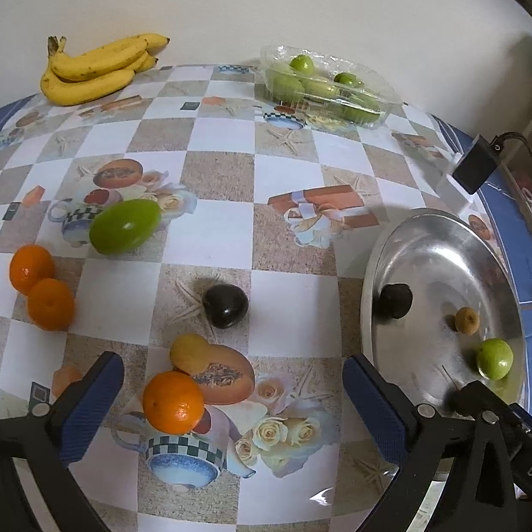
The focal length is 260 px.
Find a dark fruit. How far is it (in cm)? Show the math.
Pixel: (225, 302)
Edge pixels: (219, 283), (233, 325)
Apparent size = sqrt((233 - 219)**2 + (325 - 283)**2) = 44 px
Real size ~ 2.7 cm
Distance from the camera = focal length * real size / apparent size = 260 * 2.7 / 44 = 16.0 cm
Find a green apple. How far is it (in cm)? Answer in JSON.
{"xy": [301, 63], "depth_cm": 27.6}
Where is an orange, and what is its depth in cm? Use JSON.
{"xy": [172, 399], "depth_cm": 12.4}
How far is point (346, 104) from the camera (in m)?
0.247
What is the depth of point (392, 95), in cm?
24.1
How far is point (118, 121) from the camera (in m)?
0.257
